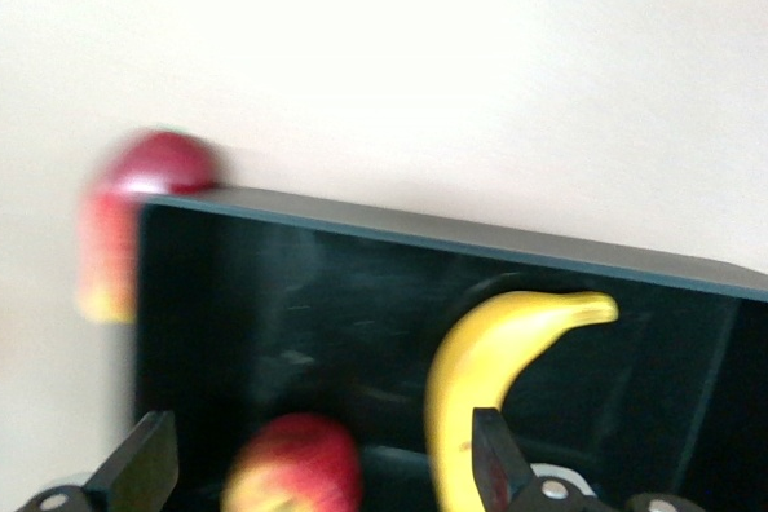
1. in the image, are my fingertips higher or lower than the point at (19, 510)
higher
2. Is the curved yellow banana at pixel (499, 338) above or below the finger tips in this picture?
above
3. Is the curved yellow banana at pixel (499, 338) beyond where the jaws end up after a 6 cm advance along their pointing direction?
yes
